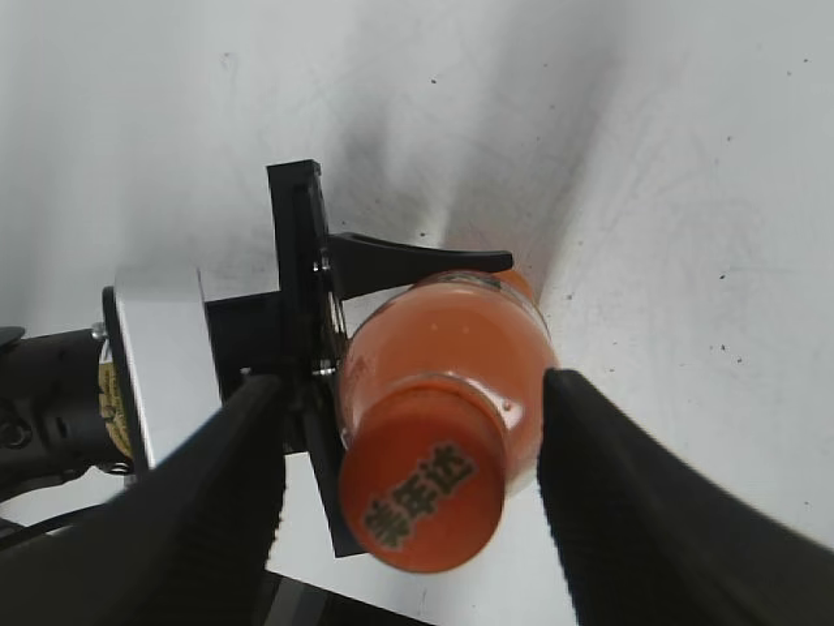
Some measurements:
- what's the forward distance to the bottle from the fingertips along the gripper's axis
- 22 mm
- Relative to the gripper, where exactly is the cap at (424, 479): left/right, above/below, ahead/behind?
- right by 1 mm; down by 1 mm; back by 14 mm
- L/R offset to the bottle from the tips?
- right by 7 mm
